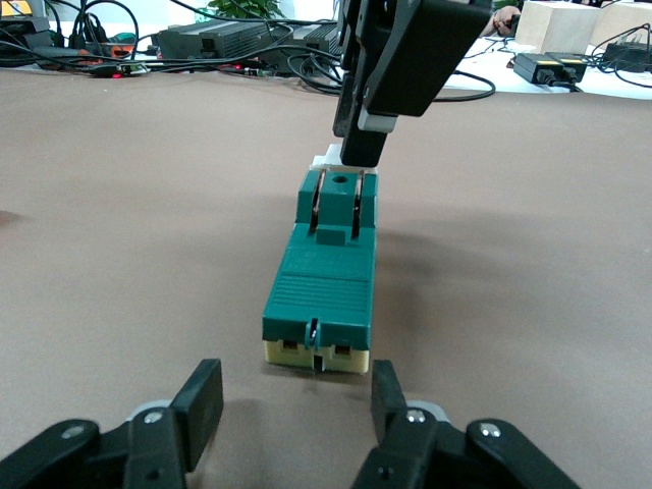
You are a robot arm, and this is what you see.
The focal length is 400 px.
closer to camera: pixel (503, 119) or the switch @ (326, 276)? It's the switch @ (326, 276).
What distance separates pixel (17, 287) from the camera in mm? Around 209 mm.
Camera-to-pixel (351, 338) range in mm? 153 mm.
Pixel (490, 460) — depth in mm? Maybe 96 mm.
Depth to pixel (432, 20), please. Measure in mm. 140 mm or so.
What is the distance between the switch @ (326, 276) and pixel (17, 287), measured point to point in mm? Somewhere around 170 mm.
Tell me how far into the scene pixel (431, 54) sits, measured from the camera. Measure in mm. Around 152 mm.
